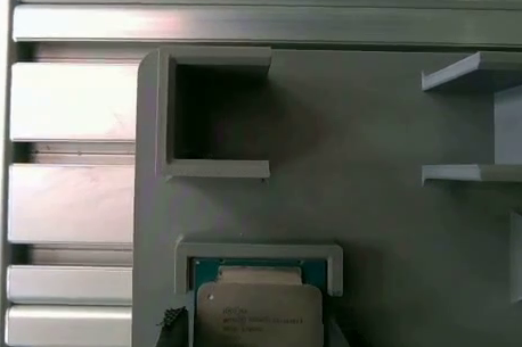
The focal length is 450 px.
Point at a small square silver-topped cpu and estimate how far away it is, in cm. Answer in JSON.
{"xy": [259, 332], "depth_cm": 15.1}
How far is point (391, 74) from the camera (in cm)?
17.1
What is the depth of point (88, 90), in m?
0.177
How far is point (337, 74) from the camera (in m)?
0.171
